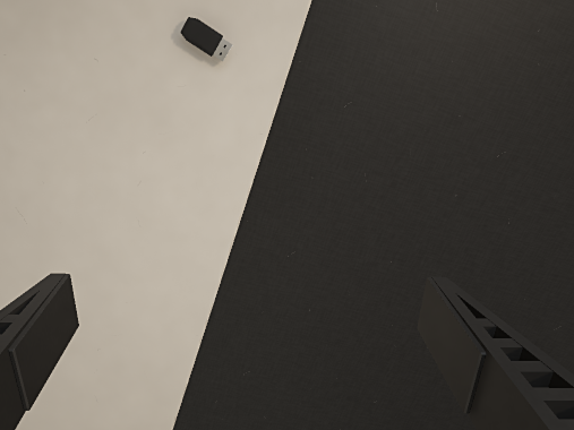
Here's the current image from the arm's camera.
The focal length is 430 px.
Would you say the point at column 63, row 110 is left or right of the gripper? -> left
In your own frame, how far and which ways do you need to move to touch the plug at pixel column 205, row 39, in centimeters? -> left by 3.3cm / up by 6.5cm / forward by 23.7cm
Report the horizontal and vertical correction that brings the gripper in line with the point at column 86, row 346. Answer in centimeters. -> left by 15.9cm / down by 21.0cm
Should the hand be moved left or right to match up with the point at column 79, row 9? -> left
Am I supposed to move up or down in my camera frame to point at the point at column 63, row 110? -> up
